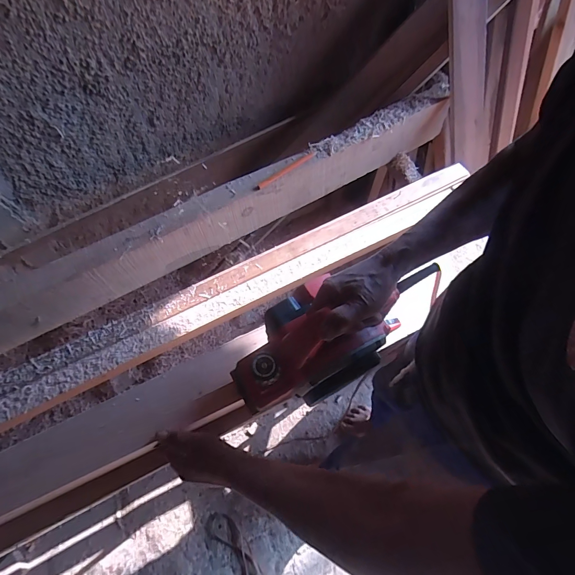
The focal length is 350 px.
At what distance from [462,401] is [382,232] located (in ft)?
1.68

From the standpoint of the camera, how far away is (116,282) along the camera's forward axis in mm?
752

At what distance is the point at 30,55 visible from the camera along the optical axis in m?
0.64

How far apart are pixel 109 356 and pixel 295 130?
31.50 inches

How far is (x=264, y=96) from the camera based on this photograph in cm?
95.4

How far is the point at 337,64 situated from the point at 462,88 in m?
0.34

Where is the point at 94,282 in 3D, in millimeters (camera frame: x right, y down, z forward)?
(-395, -11, 717)

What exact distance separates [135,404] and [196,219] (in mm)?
379

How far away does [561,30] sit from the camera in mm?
939

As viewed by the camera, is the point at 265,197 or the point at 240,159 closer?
the point at 265,197

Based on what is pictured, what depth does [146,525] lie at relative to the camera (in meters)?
1.07

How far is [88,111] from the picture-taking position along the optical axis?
0.76 meters

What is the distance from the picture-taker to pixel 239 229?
2.752 ft

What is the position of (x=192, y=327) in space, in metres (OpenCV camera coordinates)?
(-0.197, 0.082, 0.722)

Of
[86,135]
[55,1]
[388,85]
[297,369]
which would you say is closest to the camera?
[297,369]

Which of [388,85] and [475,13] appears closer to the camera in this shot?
[475,13]

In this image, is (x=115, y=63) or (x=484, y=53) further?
(x=484, y=53)

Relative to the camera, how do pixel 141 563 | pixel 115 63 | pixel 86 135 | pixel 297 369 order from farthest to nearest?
pixel 141 563
pixel 86 135
pixel 115 63
pixel 297 369

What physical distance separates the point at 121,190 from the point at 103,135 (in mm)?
167

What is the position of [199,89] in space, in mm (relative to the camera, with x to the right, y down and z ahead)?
(-213, -482, 853)

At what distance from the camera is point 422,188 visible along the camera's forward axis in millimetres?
906

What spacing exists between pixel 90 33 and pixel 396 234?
2.408 feet

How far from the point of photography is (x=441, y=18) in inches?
33.25
